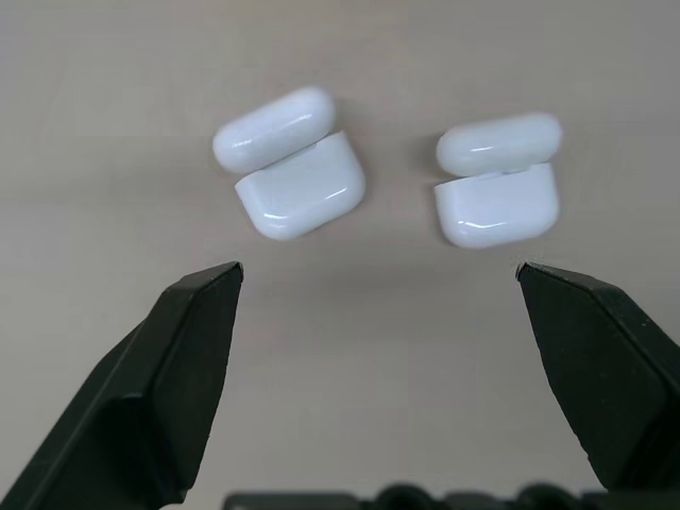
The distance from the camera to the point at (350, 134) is 6.7in.
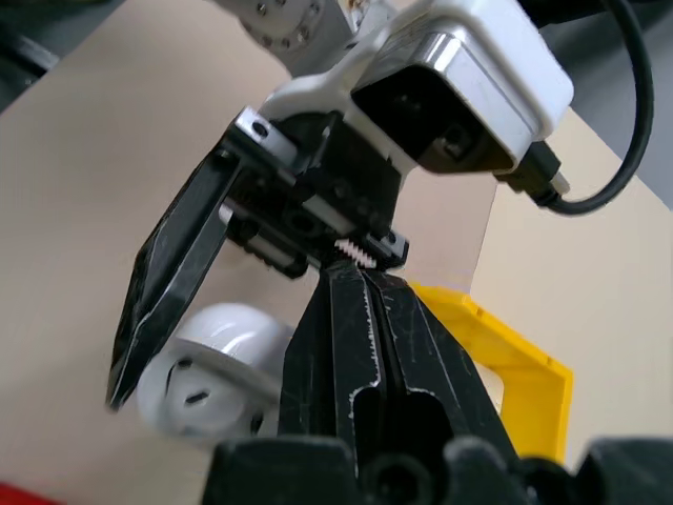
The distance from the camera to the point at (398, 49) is 4.1in.
